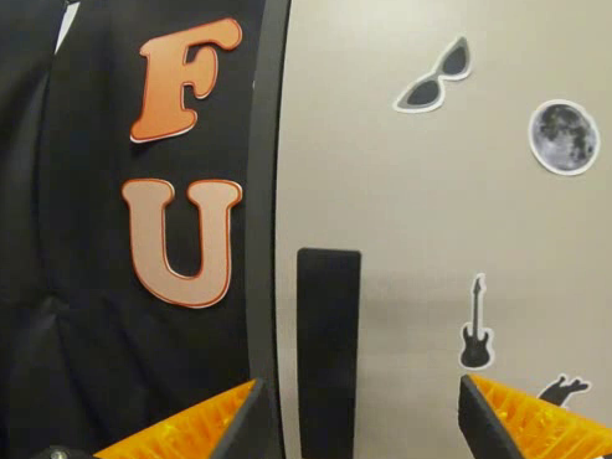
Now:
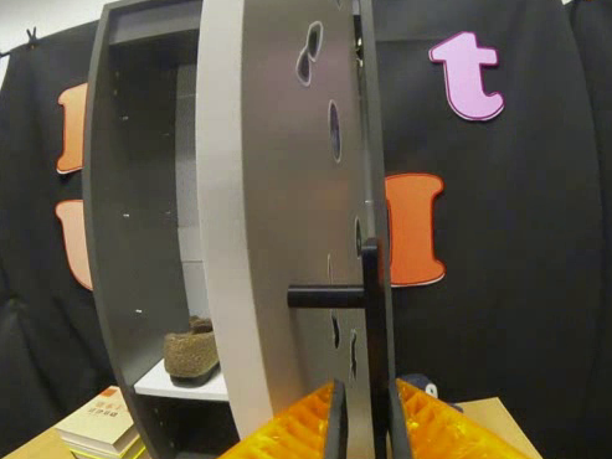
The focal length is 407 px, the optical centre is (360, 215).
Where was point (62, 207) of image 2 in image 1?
[132, 187]
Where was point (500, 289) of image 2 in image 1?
out of view
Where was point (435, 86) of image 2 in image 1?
hidden
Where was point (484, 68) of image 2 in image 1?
out of view
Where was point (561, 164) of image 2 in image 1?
out of view
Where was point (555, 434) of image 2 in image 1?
out of view
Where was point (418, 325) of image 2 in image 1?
hidden
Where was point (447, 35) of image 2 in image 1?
out of view
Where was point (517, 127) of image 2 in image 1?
out of view
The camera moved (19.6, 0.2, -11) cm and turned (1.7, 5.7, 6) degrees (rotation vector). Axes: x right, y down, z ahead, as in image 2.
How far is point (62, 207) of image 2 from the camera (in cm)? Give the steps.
In image 1: (132, 187)
Lens distortion: too large to triangulate
Depth by eye ≈ 86.9 cm
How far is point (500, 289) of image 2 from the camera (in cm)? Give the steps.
In image 1: out of view, so can't triangulate
Depth by eye ≈ 85.3 cm
